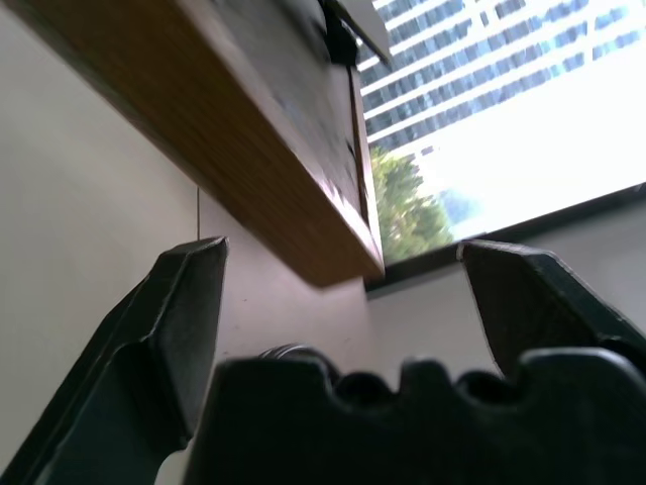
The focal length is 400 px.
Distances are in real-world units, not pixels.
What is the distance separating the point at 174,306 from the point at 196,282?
0.47 inches

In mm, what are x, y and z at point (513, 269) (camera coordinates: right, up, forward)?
(39, -5, 79)

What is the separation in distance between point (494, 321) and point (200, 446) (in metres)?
0.067

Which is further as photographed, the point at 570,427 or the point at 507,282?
the point at 507,282

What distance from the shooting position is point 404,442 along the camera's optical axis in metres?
0.046

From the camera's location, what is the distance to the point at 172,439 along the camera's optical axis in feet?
0.226

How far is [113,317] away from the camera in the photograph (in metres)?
0.064

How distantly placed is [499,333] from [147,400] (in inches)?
2.73

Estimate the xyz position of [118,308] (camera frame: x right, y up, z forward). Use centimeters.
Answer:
(-3.4, -1.1, 6.7)

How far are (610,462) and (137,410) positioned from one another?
0.209ft

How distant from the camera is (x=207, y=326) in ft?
0.276

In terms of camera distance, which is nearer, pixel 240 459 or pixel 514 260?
pixel 240 459

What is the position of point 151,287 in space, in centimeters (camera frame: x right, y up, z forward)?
(-2.9, -0.8, 7.0)

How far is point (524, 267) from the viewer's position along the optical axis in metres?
0.076

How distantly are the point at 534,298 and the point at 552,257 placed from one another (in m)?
0.012

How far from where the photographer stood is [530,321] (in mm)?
72

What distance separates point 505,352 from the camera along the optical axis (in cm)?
8.1

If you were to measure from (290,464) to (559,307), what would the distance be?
0.050 meters

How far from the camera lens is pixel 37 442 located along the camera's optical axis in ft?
0.174

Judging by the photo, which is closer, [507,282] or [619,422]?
[619,422]

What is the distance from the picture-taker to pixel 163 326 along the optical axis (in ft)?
0.202
